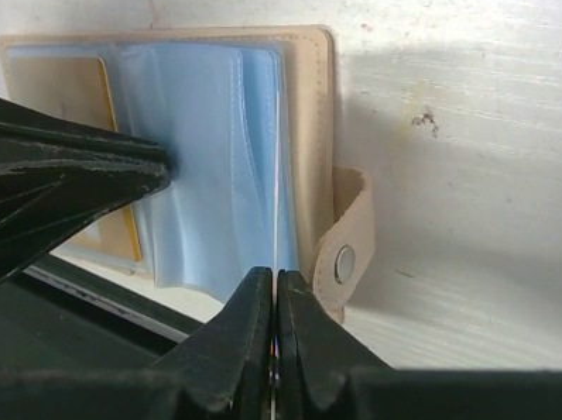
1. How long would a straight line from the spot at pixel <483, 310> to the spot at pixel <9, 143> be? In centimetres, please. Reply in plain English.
The 3D distance between the spot at pixel <483, 310> and the spot at pixel <9, 143> comes to 15.1 centimetres.
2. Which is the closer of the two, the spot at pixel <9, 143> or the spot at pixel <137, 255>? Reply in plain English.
Depth-wise, of the spot at pixel <9, 143> and the spot at pixel <137, 255>, the nearer is the spot at pixel <9, 143>.
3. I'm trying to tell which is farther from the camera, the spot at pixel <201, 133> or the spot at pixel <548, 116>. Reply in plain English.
Seen from the camera, of the spot at pixel <201, 133> and the spot at pixel <548, 116> the further one is the spot at pixel <201, 133>.
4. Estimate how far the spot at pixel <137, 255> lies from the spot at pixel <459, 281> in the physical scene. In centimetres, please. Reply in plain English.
Between the spot at pixel <459, 281> and the spot at pixel <137, 255>, the distance is 13.2 centimetres.
